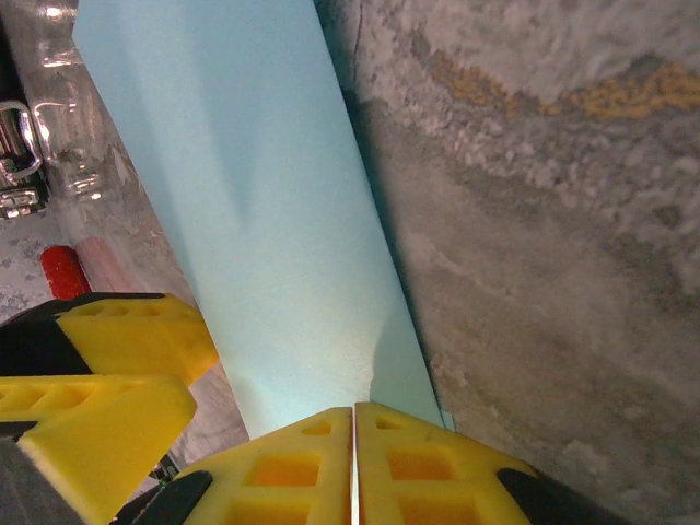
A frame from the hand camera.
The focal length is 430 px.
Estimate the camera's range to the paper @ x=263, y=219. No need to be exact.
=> It's roughly 0.10 m from the lens.
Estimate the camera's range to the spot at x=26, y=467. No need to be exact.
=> It's roughly 0.10 m from the lens.
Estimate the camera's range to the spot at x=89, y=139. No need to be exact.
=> It's roughly 0.24 m from the lens.
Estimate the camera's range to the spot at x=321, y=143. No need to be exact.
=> It's roughly 0.07 m from the lens.
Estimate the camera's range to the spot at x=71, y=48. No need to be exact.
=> It's roughly 0.20 m from the lens.
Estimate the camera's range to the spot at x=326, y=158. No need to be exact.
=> It's roughly 0.07 m from the lens.
